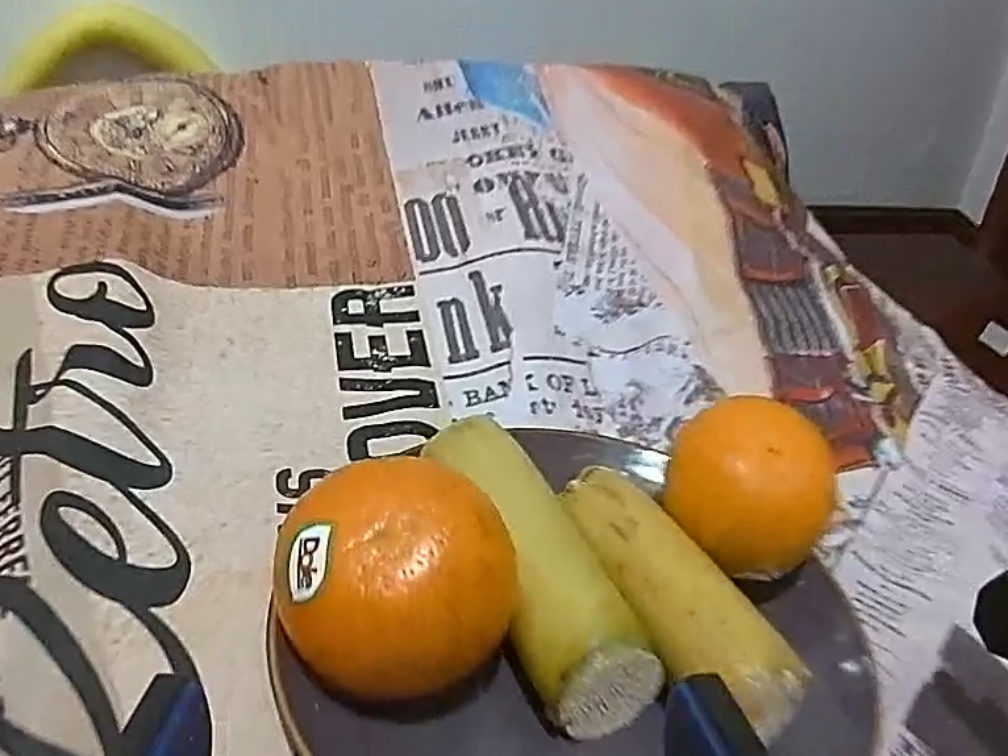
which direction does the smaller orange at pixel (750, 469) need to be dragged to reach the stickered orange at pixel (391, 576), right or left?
Left
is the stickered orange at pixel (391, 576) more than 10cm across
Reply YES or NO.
NO
